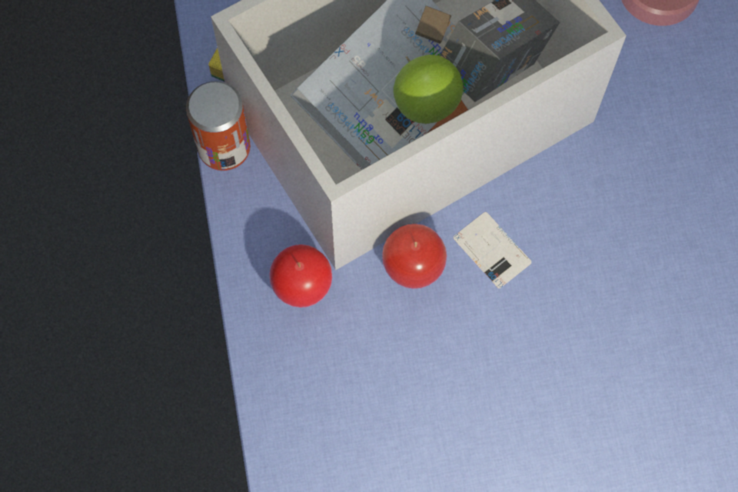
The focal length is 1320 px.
Question: Estimate how far from the lens the can seen at (218, 125) is. A rough figure will do. Say it as you would aloud.
Answer: one hundred fifty-three centimetres

Question: Find out if the block seen at (433, 24) is farther than 120 centimetres from the camera
Answer: yes

Question: Kindly provide the distance between the surface at (536, 136) and the surface at (374, 141). A rough figure will do. Say it as you would aloud.
Answer: twenty-one centimetres

Question: What is the distance between the camera and the card seen at (492, 250)? A rough figure will do. Say it as you would aloud.
Answer: one hundred sixty-one centimetres

Question: Out of the surface at (188, 139) and the surface at (506, 251), which is closer in?
Answer: the surface at (506, 251)

Question: Looking at this photo, what's the depth of the book seen at (368, 83)? A rough figure will do. Say it as you would aloud.
Answer: one hundred fifty-one centimetres

Question: depth of the surface at (536, 136)
A rough figure will do. Say it as you would aloud.
Answer: one hundred fifty-nine centimetres

